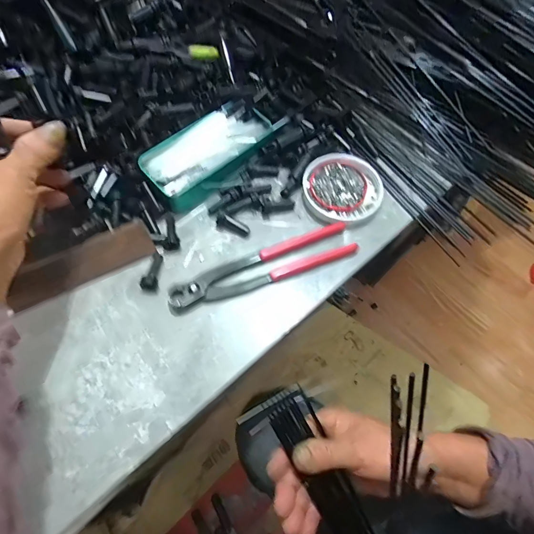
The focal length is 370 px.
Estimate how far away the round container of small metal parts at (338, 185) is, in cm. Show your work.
Opposite edges: (302, 190), (384, 190)
Real size across the line of sight ~ 9.4 cm
Size in the image = 384 - 302 = 82 px
Distance from the camera = focal length * real size / size in the image = 370 * 9.4 / 82 = 42.4 cm
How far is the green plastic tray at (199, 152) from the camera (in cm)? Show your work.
Opposite edges: (155, 189), (264, 117)
Real size across the line of sight ~ 14.8 cm
Size in the image = sqrt((264 - 155)**2 + (189 - 117)**2) = 131 px
Distance from the camera = focal length * real size / size in the image = 370 * 14.8 / 131 = 41.8 cm
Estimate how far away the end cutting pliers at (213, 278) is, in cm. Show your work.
Opposite edges: (171, 311), (353, 242)
Real size across the line of sight ~ 20.1 cm
Size in the image = sqrt((353 - 171)**2 + (311 - 242)**2) = 195 px
Distance from the camera = focal length * real size / size in the image = 370 * 20.1 / 195 = 38.1 cm
